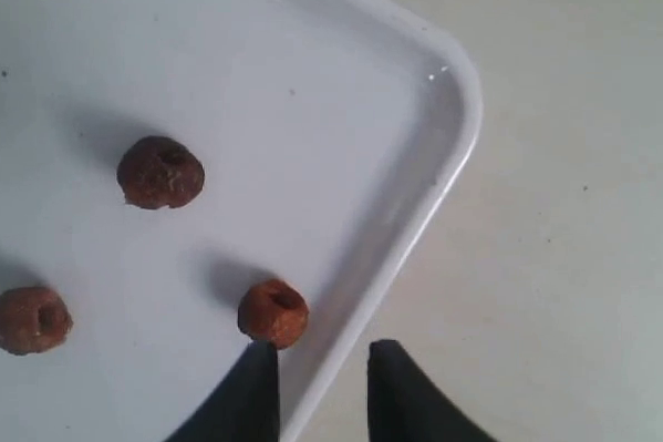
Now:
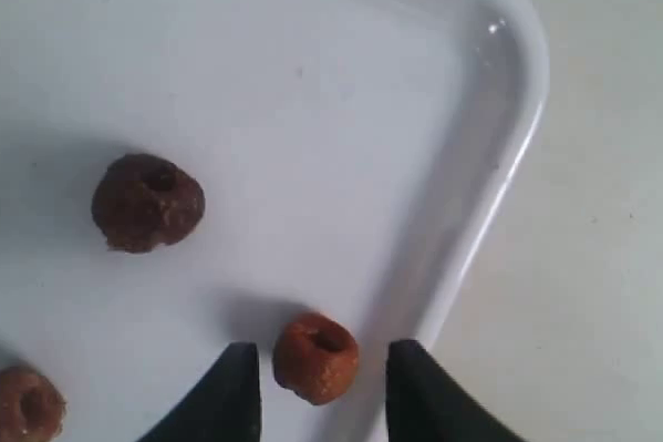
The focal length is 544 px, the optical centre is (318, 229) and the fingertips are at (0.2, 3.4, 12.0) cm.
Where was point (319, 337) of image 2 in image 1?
[278, 297]
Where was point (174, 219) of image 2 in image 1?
[177, 186]
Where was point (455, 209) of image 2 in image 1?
[398, 212]
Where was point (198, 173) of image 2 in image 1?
[203, 157]
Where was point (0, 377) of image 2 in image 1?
[26, 290]
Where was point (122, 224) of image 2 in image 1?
[138, 185]
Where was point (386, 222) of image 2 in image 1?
[345, 213]
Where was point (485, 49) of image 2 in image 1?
[433, 90]
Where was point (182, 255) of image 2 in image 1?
[181, 219]
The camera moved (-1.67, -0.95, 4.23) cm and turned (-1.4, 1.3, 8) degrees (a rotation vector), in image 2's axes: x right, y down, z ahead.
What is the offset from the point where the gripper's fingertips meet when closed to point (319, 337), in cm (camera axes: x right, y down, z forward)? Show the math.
Match in image 1: (278, 297)
Lens distortion: small
Without the rotation = (278, 297) rotated by (1.4, -1.3, -8) degrees = (275, 289)
Shift in y = 289 − 337 = -48 px
Pixels from centre = 289 − 229 = 60 px
Depth = (focal length × move down − pixels from centre × move ahead) / shift = (544 × (-0.95) − 60 × 4.23) / (-48) = (-516.8 − 253.8) / (-48) = -770.6 / (-48) = 16.1 cm
Right of the camera = (x − centre x) × depth / focal length = (319 − 318) × 16.1 / 544 = 0.0 cm
Down from the camera = (y − centre y) × depth / focal length = (337 − 229) × 16.1 / 544 = 3.2 cm
Offset = (right, down, depth) − fingertips = (0.0, 3.2, 16.1) − (0.2, 3.4, 12.0) = (-0.2, -0.2, 4.1) cm
Is that point where the fingertips would close? no
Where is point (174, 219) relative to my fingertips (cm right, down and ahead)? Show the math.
Match in image 1: (177, 186)
Lens distortion: small
Without the rotation = (177, 186) rotated by (1.4, -1.3, -8) degrees = (158, 193)
Shift in y = 193 − 219 = -26 px
Pixels from centre = 193 − 229 = -36 px
Depth = (focal length × move down − pixels from centre × move ahead) / shift = (544 × (-0.95) − (-36) × 4.23) / (-26) = (-516.8 − (-152.28)) / (-26) = -364.52 / (-26) = 14.0 cm
Right of the camera = (x − centre x) × depth / focal length = (174 − 318) × 14.0 / 544 = -3.7 cm
Down from the camera = (y − centre y) × depth / focal length = (219 − 229) × 14.0 / 544 = -0.3 cm
Offset = (right, down, depth) − fingertips = (-3.7, -0.3, 14.0) − (0.2, 3.4, 12.0) = (-3.9, -3.7, 2.0) cm
Is that point where the fingertips would close? no
